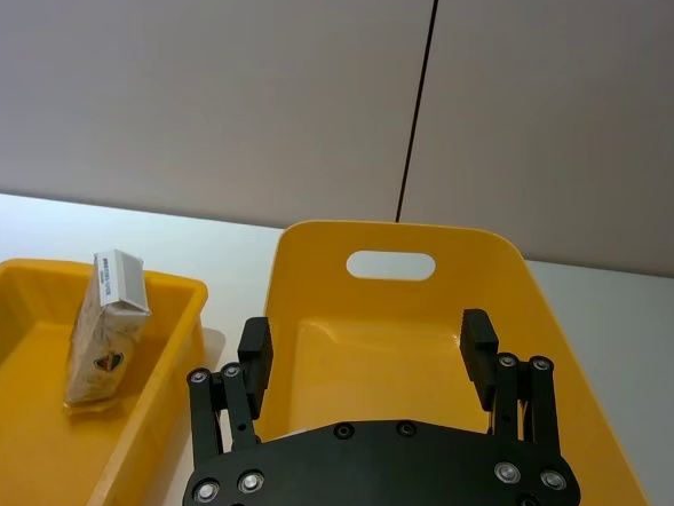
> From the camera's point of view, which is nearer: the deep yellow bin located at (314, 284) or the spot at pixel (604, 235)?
The deep yellow bin located at (314, 284)
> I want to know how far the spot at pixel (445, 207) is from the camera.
0.522 metres
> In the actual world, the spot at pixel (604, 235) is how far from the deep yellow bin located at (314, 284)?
0.350 metres
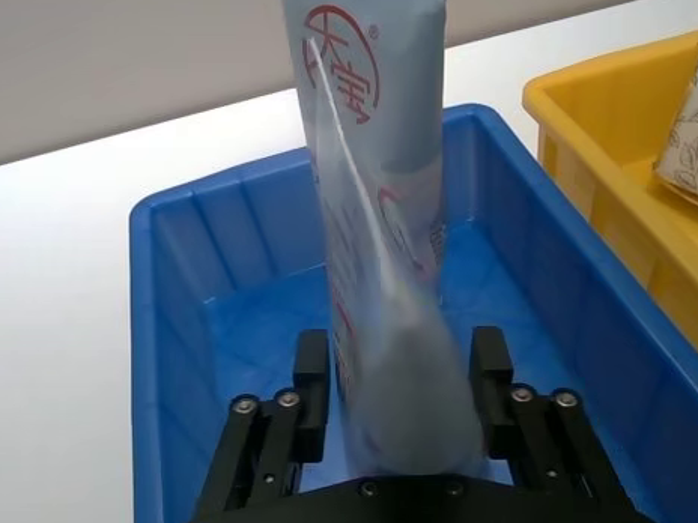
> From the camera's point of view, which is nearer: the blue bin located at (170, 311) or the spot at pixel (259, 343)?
The blue bin located at (170, 311)
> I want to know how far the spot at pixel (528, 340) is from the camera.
0.276 metres
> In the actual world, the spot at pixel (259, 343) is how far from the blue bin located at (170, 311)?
0.056 metres
